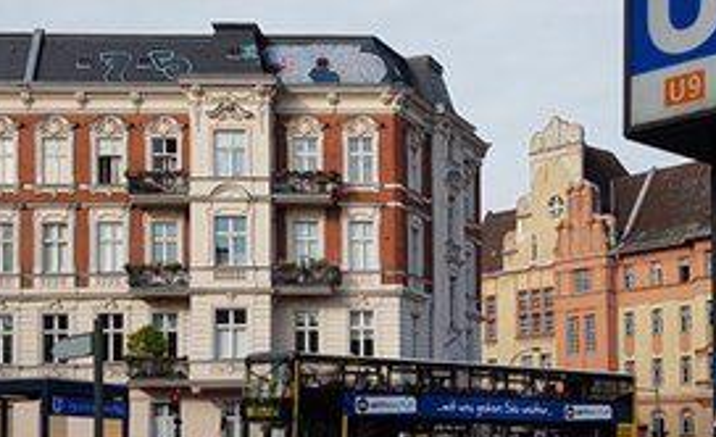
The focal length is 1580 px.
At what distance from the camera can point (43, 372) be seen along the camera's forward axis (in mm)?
61666

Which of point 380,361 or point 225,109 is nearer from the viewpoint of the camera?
point 380,361

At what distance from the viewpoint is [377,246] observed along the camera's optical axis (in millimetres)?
61883

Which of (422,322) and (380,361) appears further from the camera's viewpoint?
(422,322)

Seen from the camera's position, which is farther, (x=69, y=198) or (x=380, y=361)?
(x=69, y=198)

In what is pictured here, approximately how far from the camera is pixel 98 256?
206 feet

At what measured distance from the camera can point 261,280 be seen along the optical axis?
6110 cm

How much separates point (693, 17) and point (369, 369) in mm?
32823

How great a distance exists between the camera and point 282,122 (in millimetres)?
62062

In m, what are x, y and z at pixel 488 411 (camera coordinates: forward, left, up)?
(45.20, -3.73, -5.54)

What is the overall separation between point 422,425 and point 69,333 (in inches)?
872

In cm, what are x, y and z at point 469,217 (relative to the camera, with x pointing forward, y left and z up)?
(7421, -525, 6)

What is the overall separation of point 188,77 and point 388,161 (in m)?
8.27

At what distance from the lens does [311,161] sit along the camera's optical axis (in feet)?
203

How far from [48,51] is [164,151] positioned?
21.1 feet

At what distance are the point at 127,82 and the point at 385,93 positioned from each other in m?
10.0

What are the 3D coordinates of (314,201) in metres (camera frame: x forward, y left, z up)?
(61.25, 1.65, 0.66)

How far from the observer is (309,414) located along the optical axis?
135 feet

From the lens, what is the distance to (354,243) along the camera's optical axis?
6209 centimetres

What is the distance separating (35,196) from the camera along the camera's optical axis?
62.4 metres

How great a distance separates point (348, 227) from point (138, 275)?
8.22m
